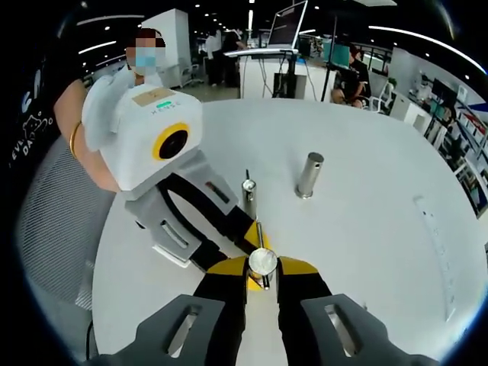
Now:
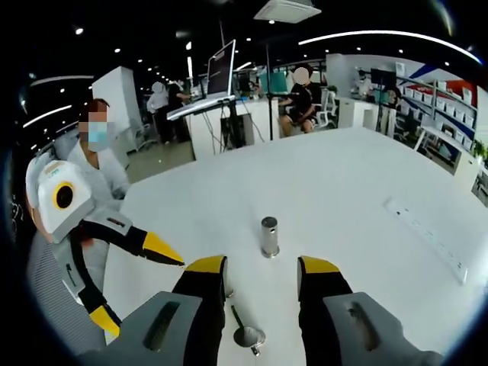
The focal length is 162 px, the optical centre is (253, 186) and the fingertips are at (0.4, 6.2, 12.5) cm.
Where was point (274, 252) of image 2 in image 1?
[307, 193]
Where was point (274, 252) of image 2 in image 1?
[307, 194]
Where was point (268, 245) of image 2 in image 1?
[305, 185]
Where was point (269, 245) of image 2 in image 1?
[305, 186]
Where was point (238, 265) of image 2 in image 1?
[270, 194]
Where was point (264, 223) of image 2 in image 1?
[310, 156]
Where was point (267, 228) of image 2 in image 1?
[312, 162]
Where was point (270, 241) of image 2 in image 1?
[309, 180]
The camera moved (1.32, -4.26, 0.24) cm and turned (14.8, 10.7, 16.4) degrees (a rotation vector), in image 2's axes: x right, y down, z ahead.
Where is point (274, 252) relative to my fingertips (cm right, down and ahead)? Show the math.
Match in image 1: (307, 193)
Lens distortion: too large to triangulate
Estimated depth ≈ 20.7 cm
Right of the camera ≈ 2.8 cm
Down from the camera ≈ 9.0 cm
From the fingertips = (right, down, depth) - fingertips = (2.8, 9.0, 20.7) - (0.4, 6.2, 12.5) = (2.4, 2.8, 8.2) cm
Between the fingers? no
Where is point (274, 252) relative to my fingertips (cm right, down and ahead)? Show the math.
Match in image 1: (307, 194)
Lens distortion: too large to triangulate
Estimated depth ≈ 20.9 cm
Right of the camera ≈ 2.9 cm
Down from the camera ≈ 9.2 cm
From the fingertips = (right, down, depth) - fingertips = (2.9, 9.2, 20.9) - (0.4, 6.2, 12.5) = (2.5, 3.0, 8.4) cm
Between the fingers? no
